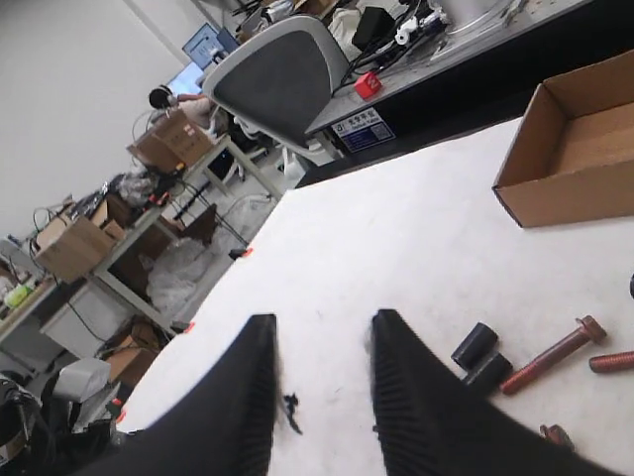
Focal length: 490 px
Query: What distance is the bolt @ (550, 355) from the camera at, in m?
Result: Approx. 0.31 m.
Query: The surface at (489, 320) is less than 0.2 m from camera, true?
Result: No.
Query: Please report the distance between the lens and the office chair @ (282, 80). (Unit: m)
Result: Approx. 1.28 m.
